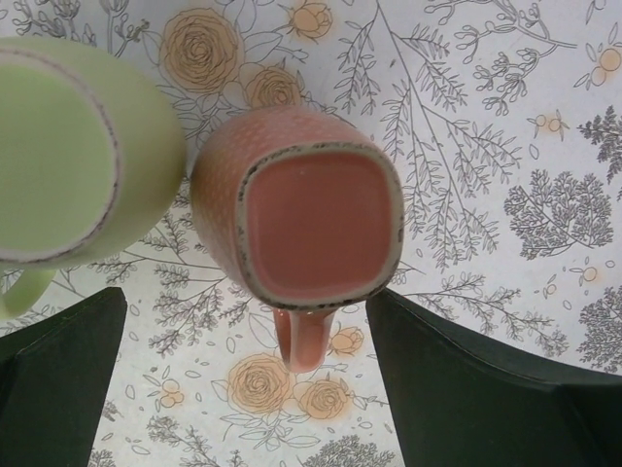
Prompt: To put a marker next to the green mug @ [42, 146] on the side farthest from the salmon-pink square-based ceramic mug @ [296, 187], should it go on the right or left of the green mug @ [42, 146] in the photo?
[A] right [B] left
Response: [B]

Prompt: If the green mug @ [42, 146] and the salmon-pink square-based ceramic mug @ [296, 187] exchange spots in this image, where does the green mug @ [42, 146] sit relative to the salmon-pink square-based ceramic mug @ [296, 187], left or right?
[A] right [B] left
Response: [A]

